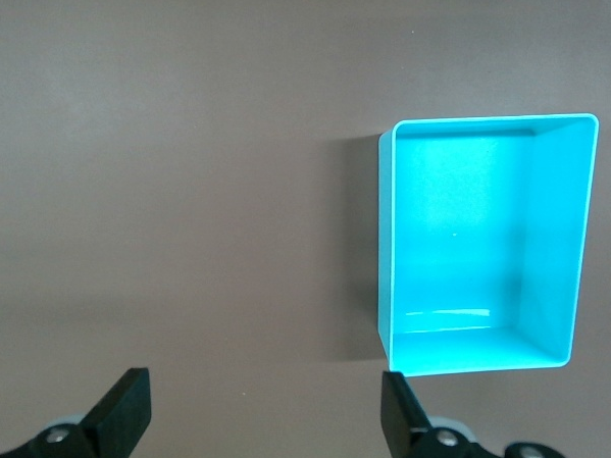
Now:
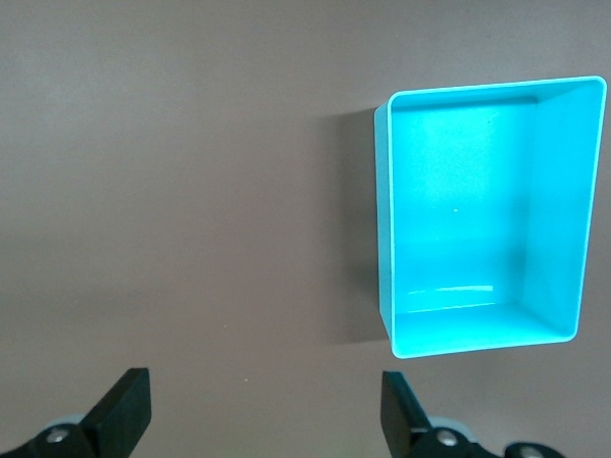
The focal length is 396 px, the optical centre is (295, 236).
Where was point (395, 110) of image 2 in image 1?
[399, 137]
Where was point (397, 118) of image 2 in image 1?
[401, 145]
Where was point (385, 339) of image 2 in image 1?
[382, 358]
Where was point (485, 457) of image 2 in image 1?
on the gripper
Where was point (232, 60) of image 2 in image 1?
[246, 84]
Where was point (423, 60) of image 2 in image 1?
[427, 92]
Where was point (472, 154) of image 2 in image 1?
[472, 182]
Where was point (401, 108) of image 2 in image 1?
[405, 135]
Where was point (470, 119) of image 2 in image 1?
[470, 149]
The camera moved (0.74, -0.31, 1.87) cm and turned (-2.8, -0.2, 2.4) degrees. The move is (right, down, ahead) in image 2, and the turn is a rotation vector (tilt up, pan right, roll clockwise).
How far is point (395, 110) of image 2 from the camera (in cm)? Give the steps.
Same point in image 1: (399, 137)
Lens distortion: small
Corrected for the turn = (399, 137) rotated by (2.8, 0.2, -2.4) degrees = (397, 112)
Shift in x = 397 - 395 = 2 px, too small to triangulate
Depth by eye ≈ 51.8 cm
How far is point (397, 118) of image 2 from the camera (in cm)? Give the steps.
Same point in image 1: (401, 145)
Lens distortion: small
Corrected for the turn = (401, 145) rotated by (2.8, 0.2, -2.4) degrees = (399, 120)
Shift in x = 399 - 397 = 2 px, too small to triangulate
Depth by eye ≈ 52.1 cm
